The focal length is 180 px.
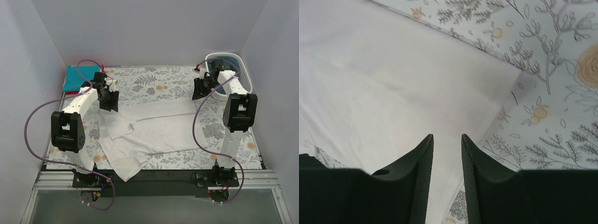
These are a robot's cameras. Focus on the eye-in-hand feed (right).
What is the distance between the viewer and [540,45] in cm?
17.0

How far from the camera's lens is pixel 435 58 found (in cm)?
22.0

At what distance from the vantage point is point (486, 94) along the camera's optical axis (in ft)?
0.690

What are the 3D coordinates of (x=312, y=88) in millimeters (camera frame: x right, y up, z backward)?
(-264, 51, -352)

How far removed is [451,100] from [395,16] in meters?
0.123

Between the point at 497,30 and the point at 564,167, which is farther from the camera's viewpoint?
the point at 564,167

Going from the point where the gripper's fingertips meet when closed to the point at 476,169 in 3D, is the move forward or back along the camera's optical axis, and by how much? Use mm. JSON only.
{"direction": "back", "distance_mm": 71}

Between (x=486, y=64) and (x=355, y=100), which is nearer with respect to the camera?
(x=486, y=64)

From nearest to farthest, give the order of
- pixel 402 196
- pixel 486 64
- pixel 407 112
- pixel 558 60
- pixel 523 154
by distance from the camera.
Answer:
pixel 402 196, pixel 558 60, pixel 486 64, pixel 523 154, pixel 407 112

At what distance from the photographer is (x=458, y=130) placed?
0.803 ft

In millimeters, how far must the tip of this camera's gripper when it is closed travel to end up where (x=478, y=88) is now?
87

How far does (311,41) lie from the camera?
11.86 inches

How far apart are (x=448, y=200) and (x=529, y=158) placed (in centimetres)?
16.1

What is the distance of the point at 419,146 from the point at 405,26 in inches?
6.72

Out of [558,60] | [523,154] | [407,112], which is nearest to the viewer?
[558,60]

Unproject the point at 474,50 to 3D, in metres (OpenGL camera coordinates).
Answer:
(0.028, 0.068, -0.198)

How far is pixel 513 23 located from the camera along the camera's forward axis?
17.3 centimetres

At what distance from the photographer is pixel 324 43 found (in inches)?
11.47

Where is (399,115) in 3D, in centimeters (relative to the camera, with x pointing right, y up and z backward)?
(-7.6, -0.3, -28.1)

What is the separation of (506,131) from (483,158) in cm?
13.4

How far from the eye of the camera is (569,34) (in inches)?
6.22

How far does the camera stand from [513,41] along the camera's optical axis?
0.585 ft

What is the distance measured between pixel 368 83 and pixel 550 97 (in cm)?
24.8

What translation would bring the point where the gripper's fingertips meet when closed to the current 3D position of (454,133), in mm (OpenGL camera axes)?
(9, -7, -100)

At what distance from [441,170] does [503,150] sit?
0.106 meters

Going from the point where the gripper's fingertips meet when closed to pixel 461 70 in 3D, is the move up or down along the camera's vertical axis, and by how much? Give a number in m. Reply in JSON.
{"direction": "up", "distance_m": 0.069}

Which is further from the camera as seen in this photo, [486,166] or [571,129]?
[571,129]
